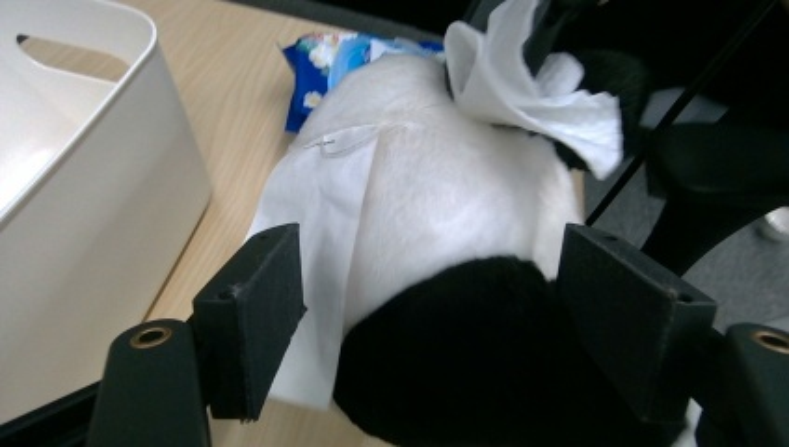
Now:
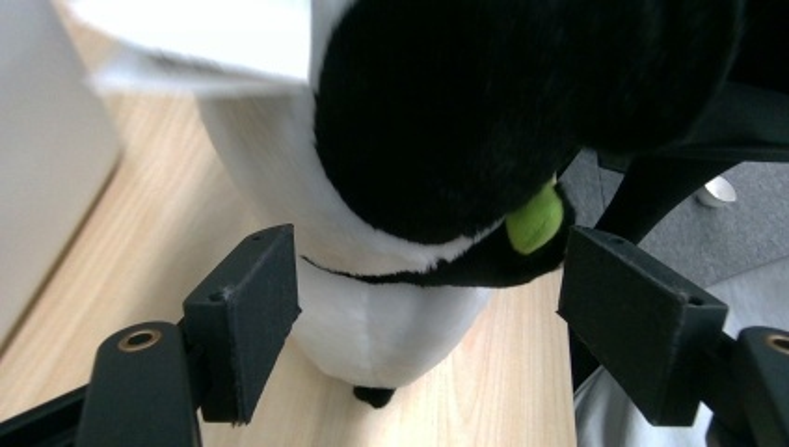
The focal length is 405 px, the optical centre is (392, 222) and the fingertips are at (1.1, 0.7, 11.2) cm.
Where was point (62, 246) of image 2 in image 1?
[165, 278]
